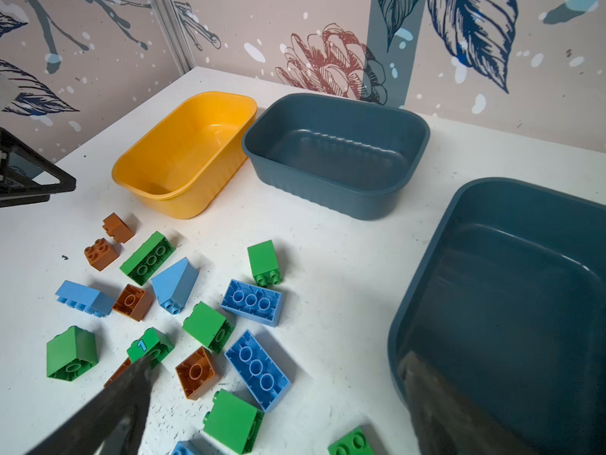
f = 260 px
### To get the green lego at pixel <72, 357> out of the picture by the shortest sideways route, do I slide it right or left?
left

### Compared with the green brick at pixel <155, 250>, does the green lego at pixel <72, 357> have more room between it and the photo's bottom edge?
no

